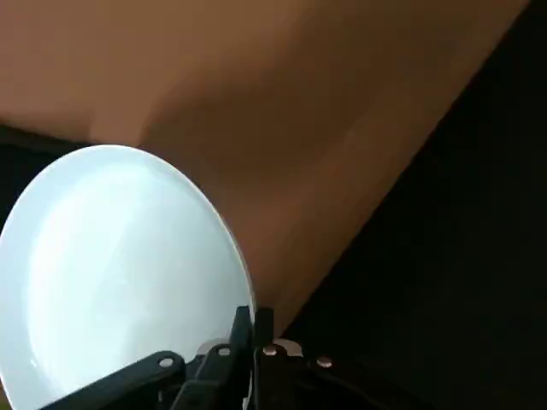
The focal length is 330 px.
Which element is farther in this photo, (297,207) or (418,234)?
(418,234)

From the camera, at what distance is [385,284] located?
555mm

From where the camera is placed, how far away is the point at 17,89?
0.250 m

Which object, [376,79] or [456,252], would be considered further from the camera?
[456,252]

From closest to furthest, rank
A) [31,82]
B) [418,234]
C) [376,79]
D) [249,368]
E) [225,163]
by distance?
[249,368] < [31,82] < [225,163] < [376,79] < [418,234]

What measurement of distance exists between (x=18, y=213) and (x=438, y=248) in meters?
0.503

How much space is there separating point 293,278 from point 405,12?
17.20 inches

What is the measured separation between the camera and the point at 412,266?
52.3 centimetres

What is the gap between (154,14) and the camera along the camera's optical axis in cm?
26.1

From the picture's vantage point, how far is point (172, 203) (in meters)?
0.166

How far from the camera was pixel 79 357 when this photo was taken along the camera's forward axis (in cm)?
19.2

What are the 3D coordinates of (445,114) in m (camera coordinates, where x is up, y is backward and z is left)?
(0.143, -0.509, -0.265)

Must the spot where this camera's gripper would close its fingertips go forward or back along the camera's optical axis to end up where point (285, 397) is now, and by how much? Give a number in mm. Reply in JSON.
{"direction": "back", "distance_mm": 77}

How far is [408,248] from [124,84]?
460 mm

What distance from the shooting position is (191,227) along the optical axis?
6.50 inches

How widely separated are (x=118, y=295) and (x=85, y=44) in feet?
0.638

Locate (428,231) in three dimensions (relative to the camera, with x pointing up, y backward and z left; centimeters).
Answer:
(-3.9, -51.1, -23.9)

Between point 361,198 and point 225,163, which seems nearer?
point 225,163

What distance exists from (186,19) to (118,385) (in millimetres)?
277

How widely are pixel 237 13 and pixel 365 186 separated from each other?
0.331 metres

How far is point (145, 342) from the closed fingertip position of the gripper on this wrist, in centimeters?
7.2

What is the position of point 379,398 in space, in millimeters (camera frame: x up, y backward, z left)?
(-50, -85, -27)

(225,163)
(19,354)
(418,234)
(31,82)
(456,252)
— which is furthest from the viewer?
(418,234)

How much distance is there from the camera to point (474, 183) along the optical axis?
46.7 cm

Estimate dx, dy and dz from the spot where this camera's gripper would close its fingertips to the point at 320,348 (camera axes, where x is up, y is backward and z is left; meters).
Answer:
(-0.223, -0.489, -0.099)

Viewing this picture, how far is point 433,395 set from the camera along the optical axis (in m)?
0.479

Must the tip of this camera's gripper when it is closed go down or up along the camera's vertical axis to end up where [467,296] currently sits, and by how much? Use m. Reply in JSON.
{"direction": "down", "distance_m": 0.072}
